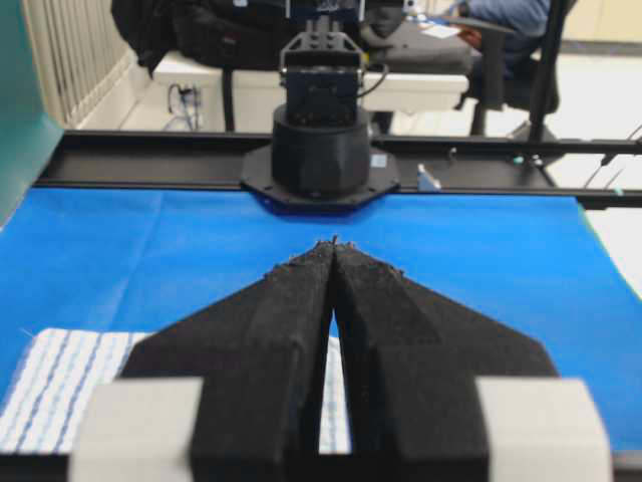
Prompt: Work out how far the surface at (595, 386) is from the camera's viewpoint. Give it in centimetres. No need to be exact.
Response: around 53 cm

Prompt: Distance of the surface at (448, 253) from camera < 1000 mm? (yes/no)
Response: yes

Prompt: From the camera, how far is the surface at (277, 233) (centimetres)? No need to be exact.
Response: around 72 cm

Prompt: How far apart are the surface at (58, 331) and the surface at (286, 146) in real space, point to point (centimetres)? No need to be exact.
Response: around 32 cm

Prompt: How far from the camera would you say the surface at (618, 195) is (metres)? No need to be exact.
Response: around 0.80 m

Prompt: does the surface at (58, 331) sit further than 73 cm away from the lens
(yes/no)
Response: no

